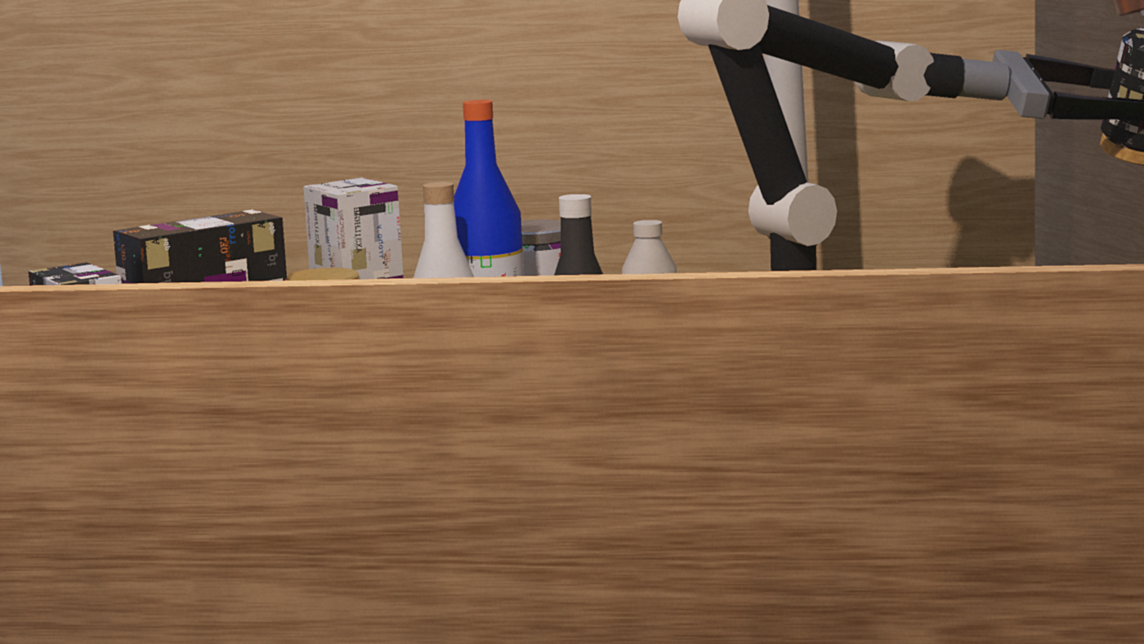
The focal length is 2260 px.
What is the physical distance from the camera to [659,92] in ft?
8.926

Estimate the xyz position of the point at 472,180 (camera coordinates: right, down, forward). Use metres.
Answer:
(-0.100, -0.143, 2.277)

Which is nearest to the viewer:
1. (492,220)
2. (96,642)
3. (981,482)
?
(981,482)

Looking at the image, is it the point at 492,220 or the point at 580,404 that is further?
the point at 492,220

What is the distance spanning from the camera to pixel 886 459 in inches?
66.28

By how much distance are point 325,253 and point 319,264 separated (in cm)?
2.2

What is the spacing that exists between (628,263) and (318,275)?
326 millimetres

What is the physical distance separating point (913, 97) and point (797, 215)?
283 mm

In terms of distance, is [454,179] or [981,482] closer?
[981,482]

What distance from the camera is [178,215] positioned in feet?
9.279

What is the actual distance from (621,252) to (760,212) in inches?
21.86

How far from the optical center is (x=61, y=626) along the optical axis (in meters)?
1.795

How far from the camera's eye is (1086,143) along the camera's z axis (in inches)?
249.42

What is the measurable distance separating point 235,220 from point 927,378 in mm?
851

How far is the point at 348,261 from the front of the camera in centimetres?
235.5

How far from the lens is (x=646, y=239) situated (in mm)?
2368

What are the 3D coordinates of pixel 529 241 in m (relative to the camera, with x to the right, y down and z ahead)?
(-0.047, -0.087, 2.458)

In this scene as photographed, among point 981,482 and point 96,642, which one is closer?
point 981,482

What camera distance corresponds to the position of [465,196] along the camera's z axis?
2.278m

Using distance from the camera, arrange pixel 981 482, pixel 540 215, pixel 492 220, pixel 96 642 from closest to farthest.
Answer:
pixel 981 482 → pixel 96 642 → pixel 492 220 → pixel 540 215

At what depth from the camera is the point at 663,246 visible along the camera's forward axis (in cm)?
237.7

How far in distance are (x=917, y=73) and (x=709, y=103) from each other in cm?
37.6

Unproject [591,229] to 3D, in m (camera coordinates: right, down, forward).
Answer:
(0.018, -0.087, 2.115)
